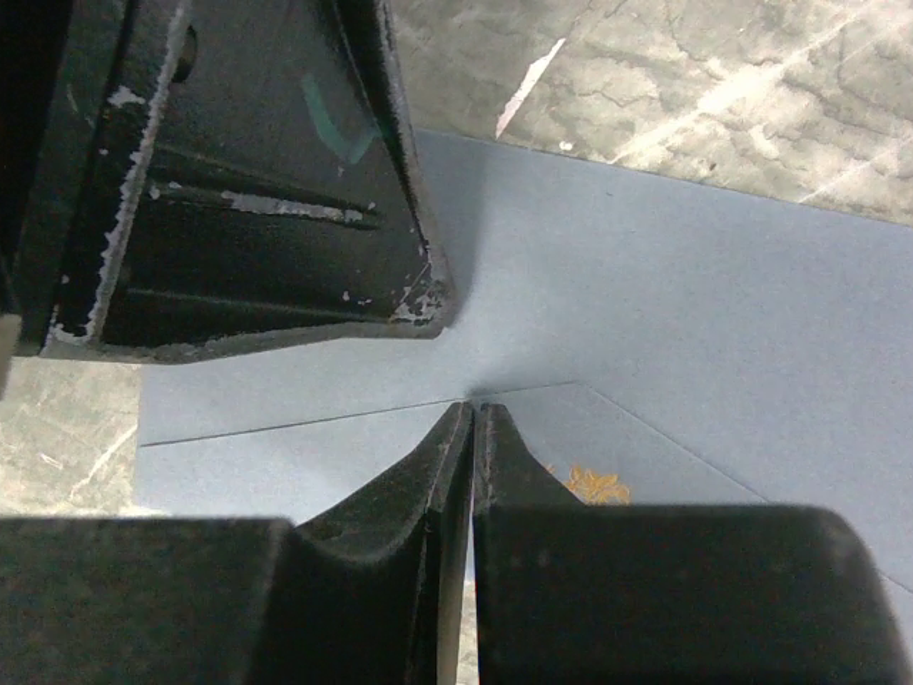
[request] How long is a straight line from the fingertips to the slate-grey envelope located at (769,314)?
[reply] 7.3cm
